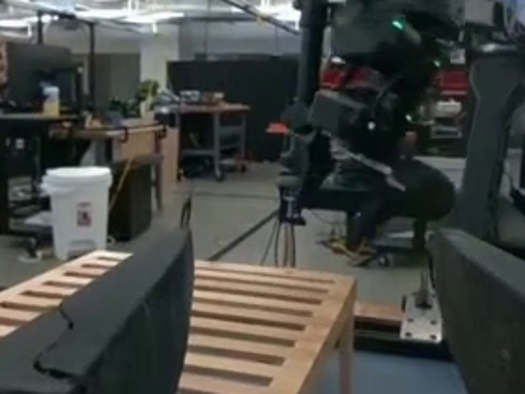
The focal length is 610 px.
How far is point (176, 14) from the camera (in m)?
5.692
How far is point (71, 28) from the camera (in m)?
5.664
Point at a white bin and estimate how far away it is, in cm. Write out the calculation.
Location: (75, 183)
Endpoints: (77, 168), (77, 245)
Apparent span = 245 - 168 = 77 px
Physical span ~ 52.4 cm
Depth = focal length * physical span / apparent span = 610 * 52.4 / 77 = 415.1 cm
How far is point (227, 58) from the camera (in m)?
5.854
